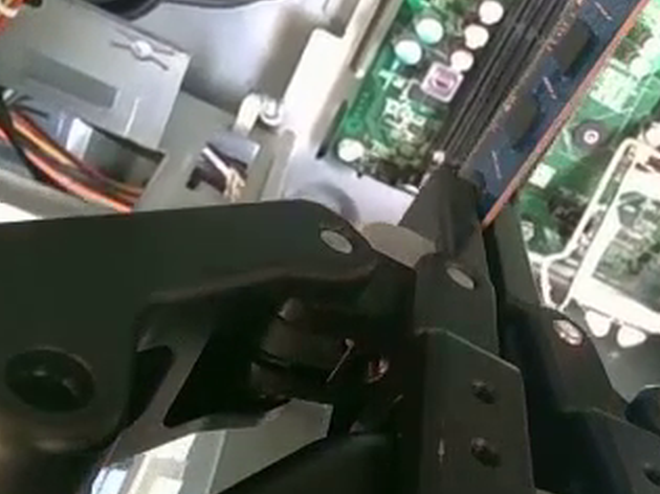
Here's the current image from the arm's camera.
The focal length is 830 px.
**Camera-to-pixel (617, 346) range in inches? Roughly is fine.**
12 inches.

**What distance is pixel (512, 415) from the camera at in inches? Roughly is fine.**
3 inches.

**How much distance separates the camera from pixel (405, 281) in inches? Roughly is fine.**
4 inches.

